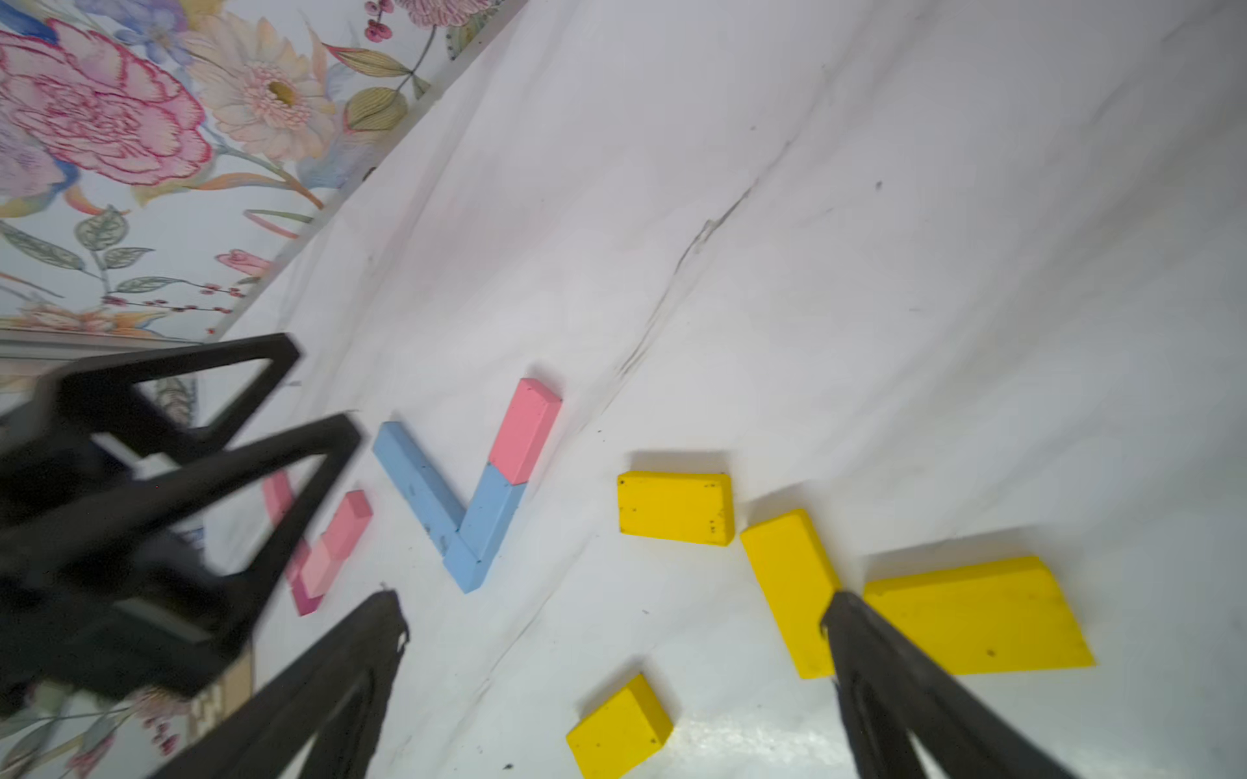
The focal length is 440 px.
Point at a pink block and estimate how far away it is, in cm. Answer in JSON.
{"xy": [534, 404], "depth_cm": 28.0}
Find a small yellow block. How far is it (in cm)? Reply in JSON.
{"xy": [989, 618], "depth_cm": 15.7}
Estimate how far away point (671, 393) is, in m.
0.246
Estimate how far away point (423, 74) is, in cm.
40.8
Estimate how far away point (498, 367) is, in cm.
32.1
